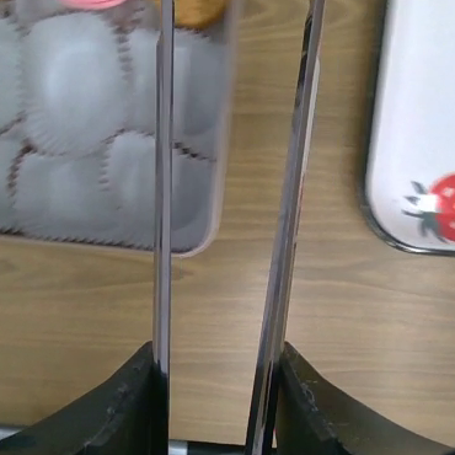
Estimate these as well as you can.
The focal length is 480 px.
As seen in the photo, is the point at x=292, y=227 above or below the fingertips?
above

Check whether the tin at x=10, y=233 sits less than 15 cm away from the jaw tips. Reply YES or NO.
NO

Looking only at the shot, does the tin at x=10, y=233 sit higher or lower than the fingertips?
higher

